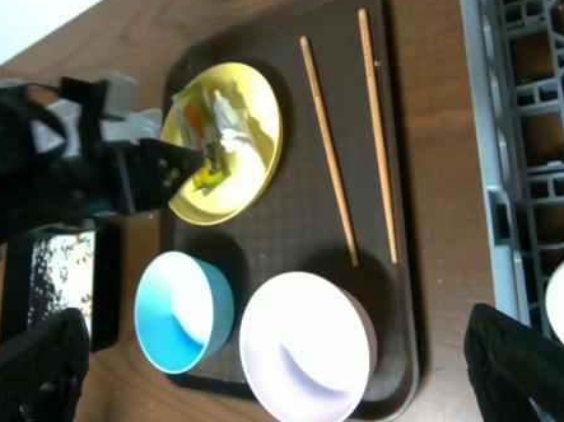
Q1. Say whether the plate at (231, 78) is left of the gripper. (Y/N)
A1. Y

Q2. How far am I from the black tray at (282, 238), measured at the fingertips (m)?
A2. 0.313 m

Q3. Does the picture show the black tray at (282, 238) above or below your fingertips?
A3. above

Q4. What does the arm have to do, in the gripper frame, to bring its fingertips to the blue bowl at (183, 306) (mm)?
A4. left 99 mm, down 244 mm and forward 300 mm

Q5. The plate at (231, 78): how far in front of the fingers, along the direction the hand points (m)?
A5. 0.409 m

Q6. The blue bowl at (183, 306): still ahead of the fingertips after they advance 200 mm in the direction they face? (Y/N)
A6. Y

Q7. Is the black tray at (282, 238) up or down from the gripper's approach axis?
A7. down

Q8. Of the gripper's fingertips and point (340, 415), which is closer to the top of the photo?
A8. the gripper's fingertips

